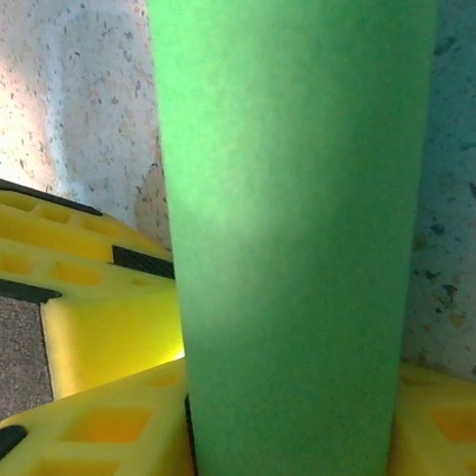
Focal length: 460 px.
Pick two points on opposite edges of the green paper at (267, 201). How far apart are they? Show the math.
Real size ≈ 2.9 cm
Endpoints: (169, 201), (415, 201)
Size in pixels = 415 - 169 = 246 px
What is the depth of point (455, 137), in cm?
7.0
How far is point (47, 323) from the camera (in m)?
0.082
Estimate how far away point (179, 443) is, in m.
0.066
